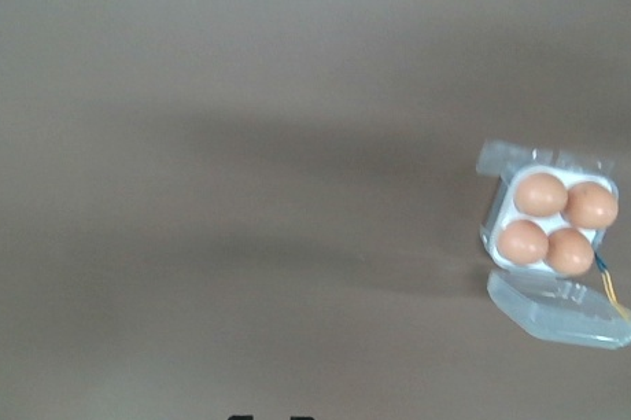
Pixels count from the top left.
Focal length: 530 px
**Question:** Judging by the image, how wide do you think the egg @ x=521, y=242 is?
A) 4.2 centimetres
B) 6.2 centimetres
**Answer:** A

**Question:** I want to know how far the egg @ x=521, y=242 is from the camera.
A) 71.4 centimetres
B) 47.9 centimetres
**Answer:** B

